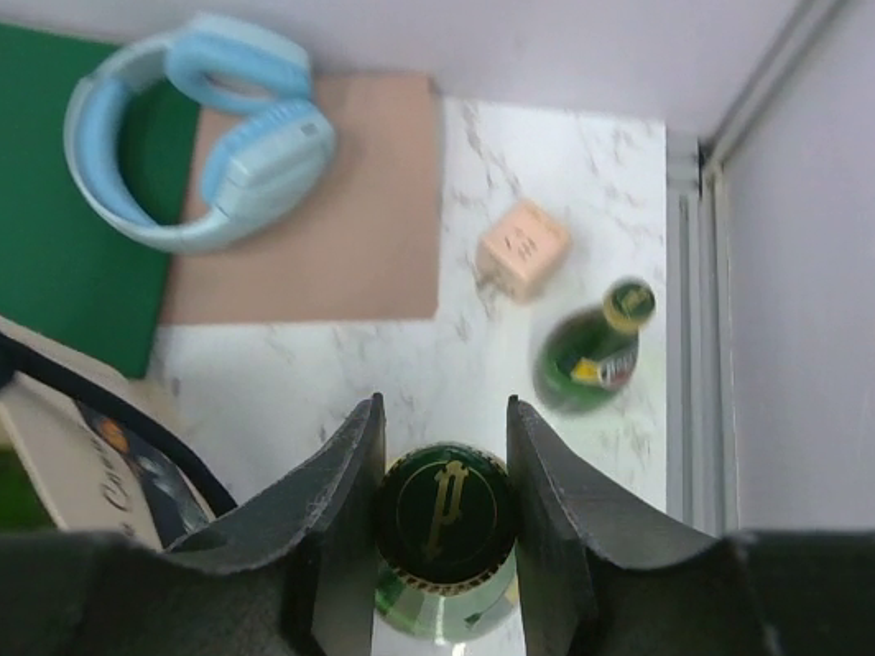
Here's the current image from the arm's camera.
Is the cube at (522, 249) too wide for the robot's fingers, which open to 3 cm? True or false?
True.
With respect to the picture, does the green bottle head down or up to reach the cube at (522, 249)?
Up.
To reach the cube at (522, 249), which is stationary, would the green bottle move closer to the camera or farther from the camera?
Farther.
